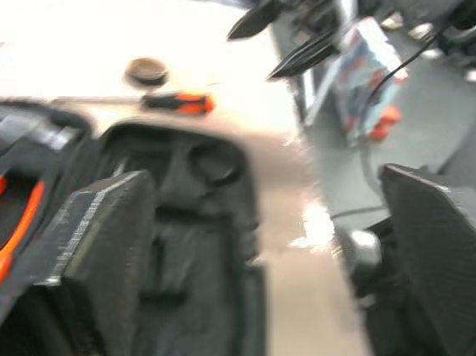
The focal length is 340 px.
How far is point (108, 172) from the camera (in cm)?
28.0
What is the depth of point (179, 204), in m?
0.28
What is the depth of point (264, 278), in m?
0.23
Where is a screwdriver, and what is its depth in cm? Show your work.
Position in the image: (186, 103)
Edge pixels: (142, 103), (214, 103)
Size in the image = 214 - 142 = 72 px
Real size ~ 8.2 cm
Distance from the camera = focal length * real size / size in the image = 340 * 8.2 / 72 = 38.7 cm
